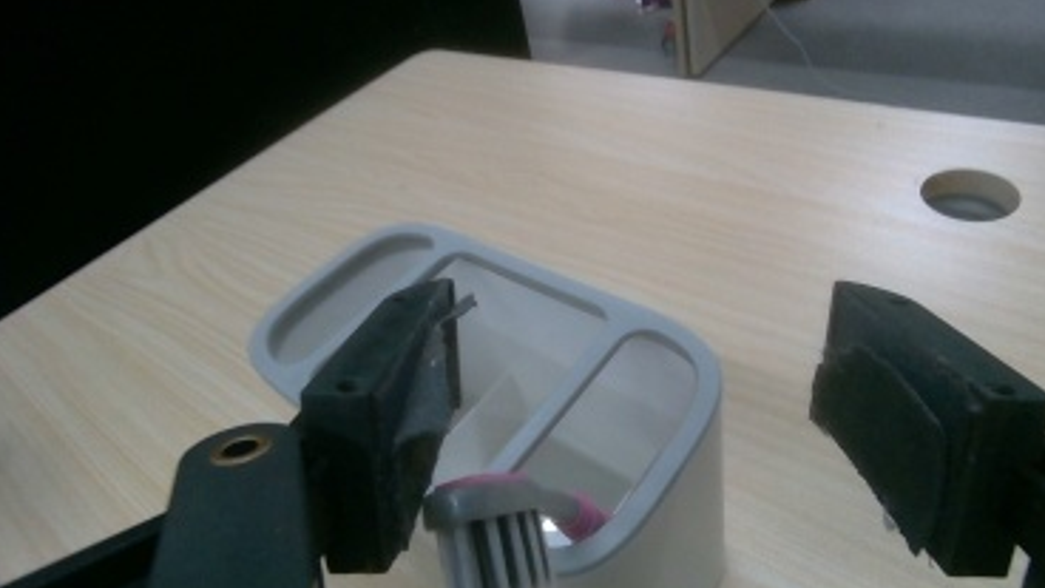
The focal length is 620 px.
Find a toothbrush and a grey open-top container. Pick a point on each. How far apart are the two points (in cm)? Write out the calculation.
Toothbrush: at (472, 552), depth ≈ 9.0 cm
Grey open-top container: at (566, 384), depth ≈ 16.5 cm
Offset in the image plane ≈ 1.6 cm
Depth offset = 16.5 − 9.0 = 7.5 cm
Total distance = √(offset in the image plane² + depth offset²) = √(1.6² + 7.5²) = 7.7 cm
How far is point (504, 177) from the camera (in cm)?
45.3
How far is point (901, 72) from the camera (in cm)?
161.8
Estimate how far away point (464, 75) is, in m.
0.598
